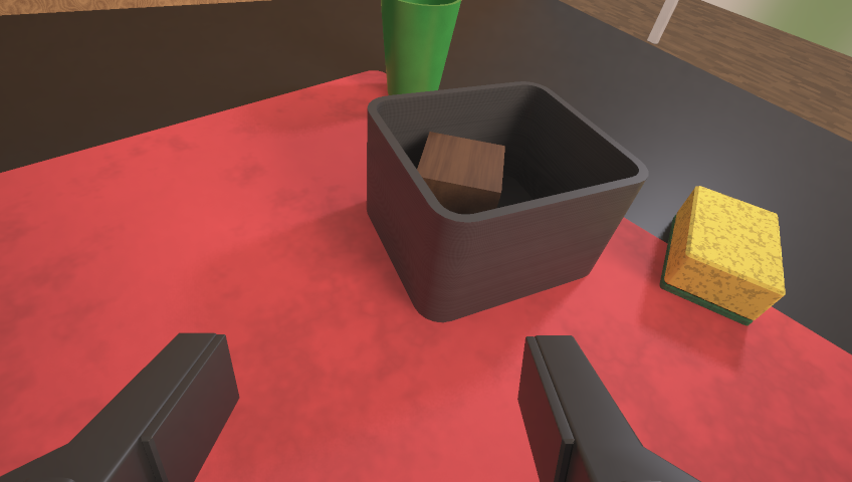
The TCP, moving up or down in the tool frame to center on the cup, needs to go 74 mm up.
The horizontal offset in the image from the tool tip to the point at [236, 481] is 76 mm left.
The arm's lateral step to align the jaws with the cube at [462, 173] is 35 mm right.
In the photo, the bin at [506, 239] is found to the right of the gripper.
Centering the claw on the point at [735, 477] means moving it 171 mm right and 136 mm down.
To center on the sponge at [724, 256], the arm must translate right.
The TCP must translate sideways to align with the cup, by 2 mm right.
